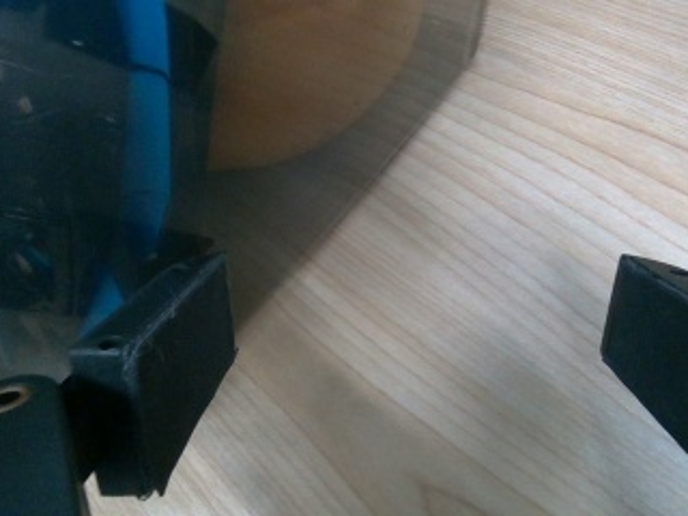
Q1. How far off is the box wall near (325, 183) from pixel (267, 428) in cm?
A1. approx. 7.5 cm

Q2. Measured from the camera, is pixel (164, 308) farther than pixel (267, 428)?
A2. no

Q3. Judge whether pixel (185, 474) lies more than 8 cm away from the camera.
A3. yes

